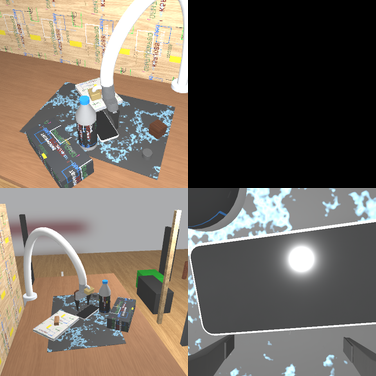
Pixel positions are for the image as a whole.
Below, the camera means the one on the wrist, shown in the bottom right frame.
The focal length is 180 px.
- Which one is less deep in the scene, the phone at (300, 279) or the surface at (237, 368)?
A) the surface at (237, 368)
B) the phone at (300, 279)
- B
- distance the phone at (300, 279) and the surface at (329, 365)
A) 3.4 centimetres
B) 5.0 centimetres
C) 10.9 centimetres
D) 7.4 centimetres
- D
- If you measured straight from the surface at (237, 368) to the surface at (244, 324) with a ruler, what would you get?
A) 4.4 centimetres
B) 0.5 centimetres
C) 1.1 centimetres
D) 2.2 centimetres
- A
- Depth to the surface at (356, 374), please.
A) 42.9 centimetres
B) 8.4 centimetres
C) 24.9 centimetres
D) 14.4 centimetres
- D
